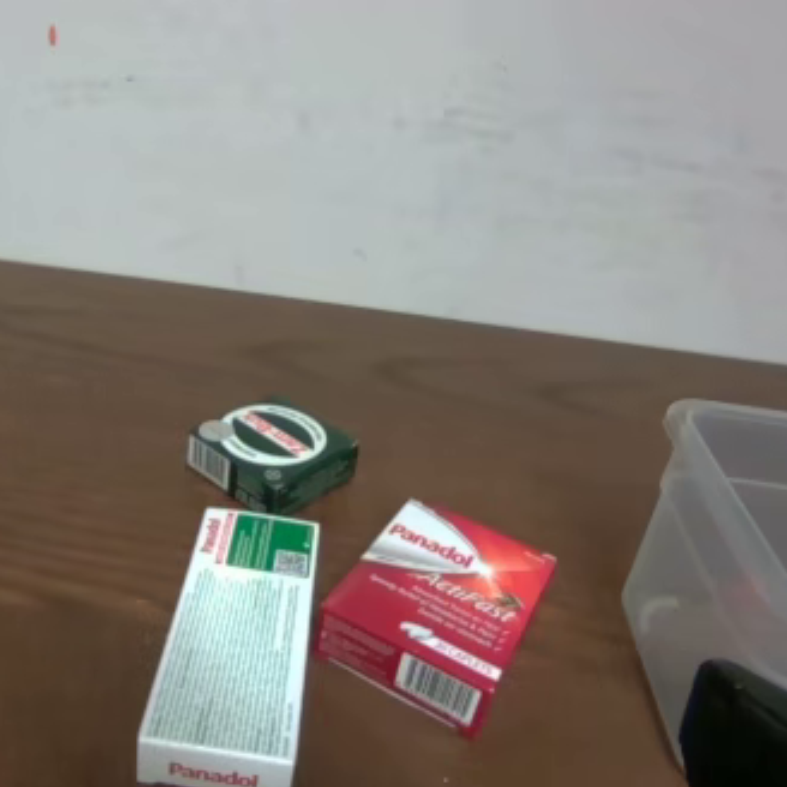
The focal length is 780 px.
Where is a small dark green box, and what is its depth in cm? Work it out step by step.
Location: (272, 454)
Opposite edges: (206, 421), (330, 489)
Apparent span = sqrt((330 - 206)^2 + (489 - 421)^2) = 141 px
Actual span ≈ 7.2 cm
Distance from the camera = focal length * actual span / apparent span = 780 * 7.2 / 141 = 39.8 cm
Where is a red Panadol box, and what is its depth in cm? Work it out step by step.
Location: (430, 605)
Opposite edges: (351, 572), (514, 648)
Apparent span = sqrt((514 - 351)^2 + (648 - 572)^2) = 180 px
Actual span ≈ 6.8 cm
Distance from the camera = focal length * actual span / apparent span = 780 * 6.8 / 180 = 29.5 cm
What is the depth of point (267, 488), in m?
0.37
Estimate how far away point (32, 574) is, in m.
0.33
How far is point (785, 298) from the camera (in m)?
0.59
